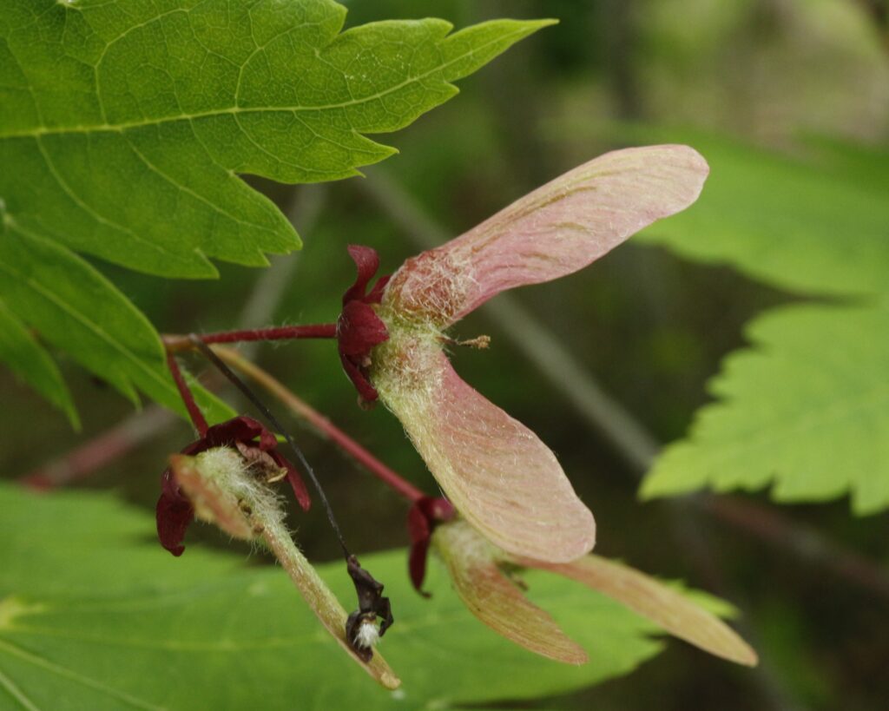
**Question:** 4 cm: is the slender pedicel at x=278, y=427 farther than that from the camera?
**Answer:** Yes

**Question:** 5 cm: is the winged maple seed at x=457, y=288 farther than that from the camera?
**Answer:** Yes

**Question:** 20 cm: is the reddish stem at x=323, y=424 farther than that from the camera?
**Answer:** No

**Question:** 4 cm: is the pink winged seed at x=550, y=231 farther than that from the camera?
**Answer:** Yes

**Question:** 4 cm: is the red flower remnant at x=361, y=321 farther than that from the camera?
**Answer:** Yes

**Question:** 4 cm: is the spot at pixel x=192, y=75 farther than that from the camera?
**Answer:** Yes

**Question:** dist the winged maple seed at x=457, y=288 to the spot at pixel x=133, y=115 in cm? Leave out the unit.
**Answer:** 2.1

